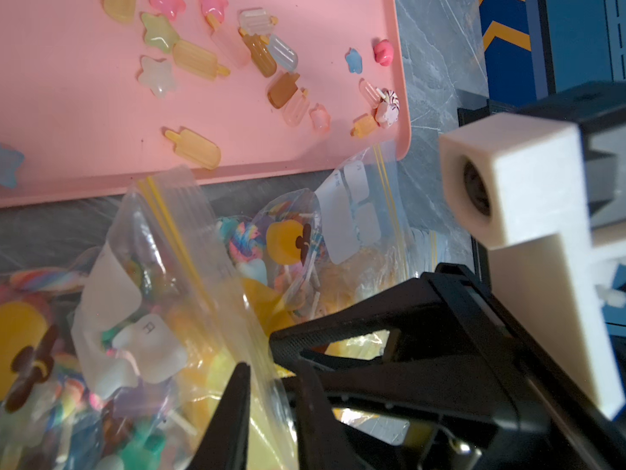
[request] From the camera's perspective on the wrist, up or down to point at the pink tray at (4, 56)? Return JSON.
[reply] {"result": "up"}
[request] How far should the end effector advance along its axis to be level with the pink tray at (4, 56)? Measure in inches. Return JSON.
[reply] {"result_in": 3.2}
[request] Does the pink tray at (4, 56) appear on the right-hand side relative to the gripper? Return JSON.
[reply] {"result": false}
